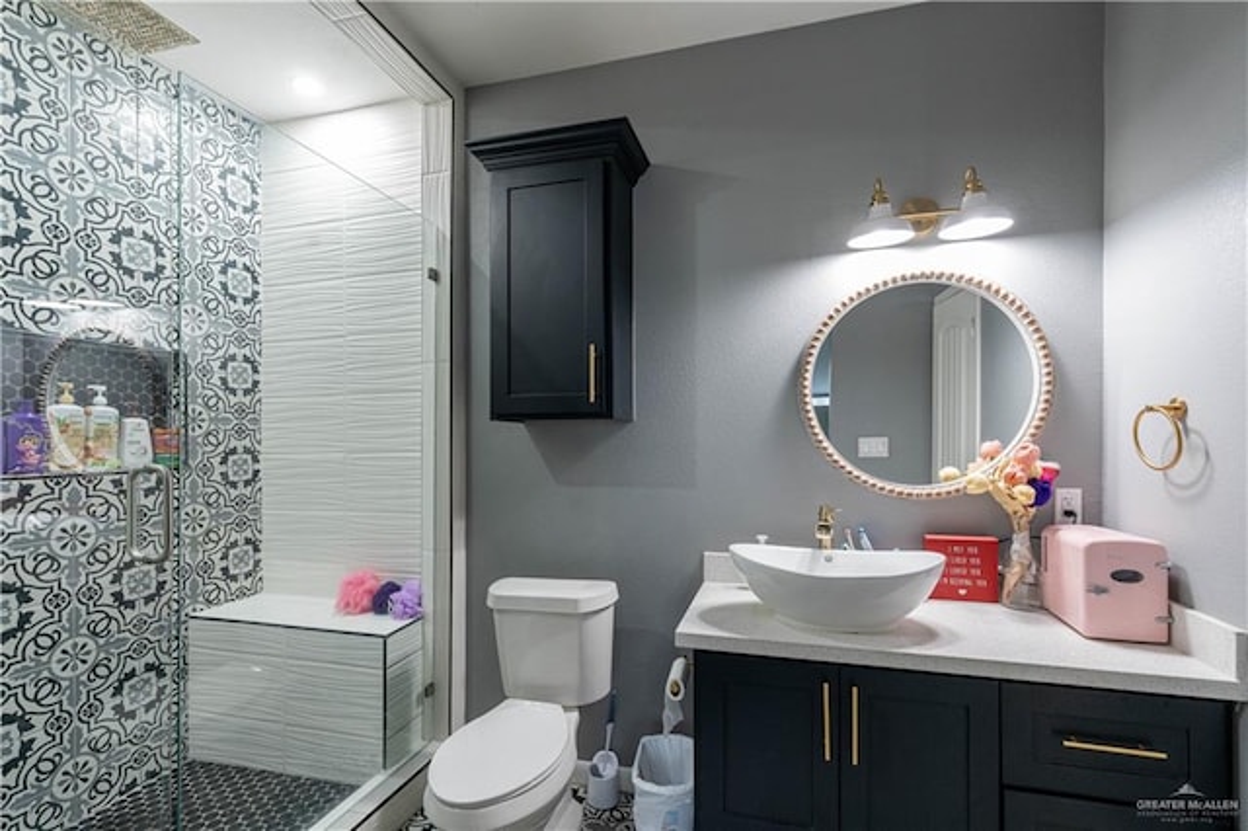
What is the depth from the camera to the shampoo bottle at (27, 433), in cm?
142.8
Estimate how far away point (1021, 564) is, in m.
1.606
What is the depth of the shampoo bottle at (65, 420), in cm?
152.1
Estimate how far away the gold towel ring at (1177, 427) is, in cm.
134.2
